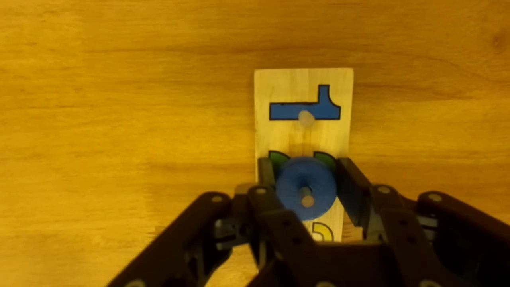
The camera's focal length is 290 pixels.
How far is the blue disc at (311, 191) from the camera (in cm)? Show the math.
Real span: about 3.4 cm
Opposite edges: (283, 165), (329, 208)
Apparent span = sqrt((329 - 283)^2 + (208 - 165)^2) = 63 px
Depth = focal length * real span / apparent span = 290 * 3.4 / 63 = 15.7 cm
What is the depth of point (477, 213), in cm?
11.0
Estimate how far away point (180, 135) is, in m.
0.177
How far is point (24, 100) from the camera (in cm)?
17.1
